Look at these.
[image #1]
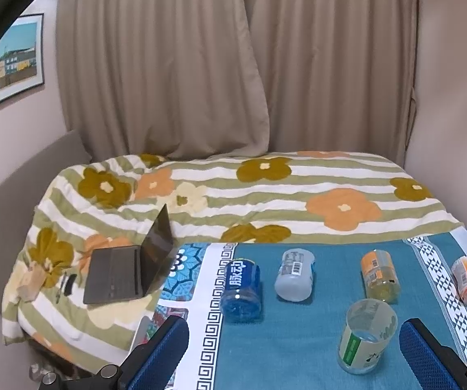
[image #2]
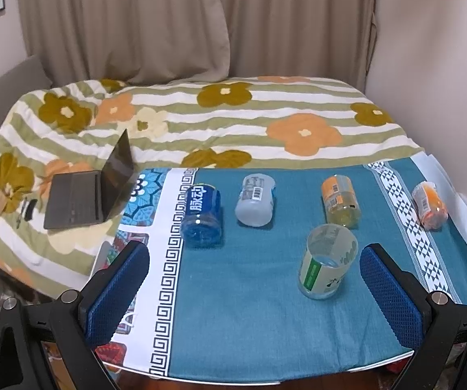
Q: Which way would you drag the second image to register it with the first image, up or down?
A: down
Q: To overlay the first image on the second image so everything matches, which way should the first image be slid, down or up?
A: up
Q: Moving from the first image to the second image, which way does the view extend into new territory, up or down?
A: down
